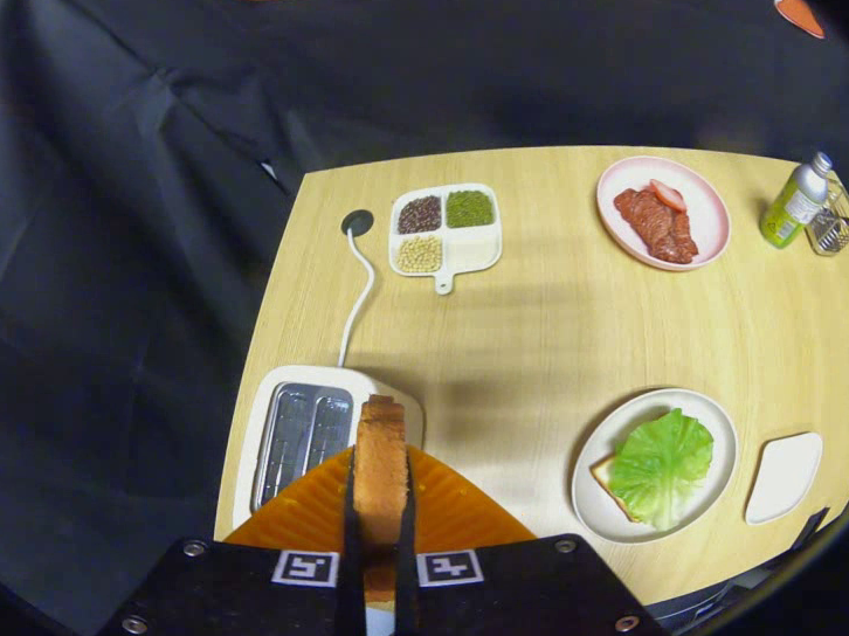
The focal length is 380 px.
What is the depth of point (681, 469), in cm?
25.9
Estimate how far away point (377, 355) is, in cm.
48.0
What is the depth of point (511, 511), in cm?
33.6
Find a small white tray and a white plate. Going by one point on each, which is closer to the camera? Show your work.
Small white tray: at (473, 242), depth ≈ 49.3 cm
White plate: at (598, 511), depth ≈ 29.3 cm
Compare the depths: 29.3 < 49.3
Answer: white plate
